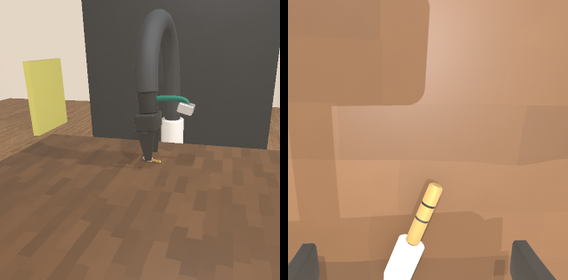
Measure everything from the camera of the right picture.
The gripper's vertical error to the plug @ (411, 243), expressed in its own frame, is 0.1 cm up.
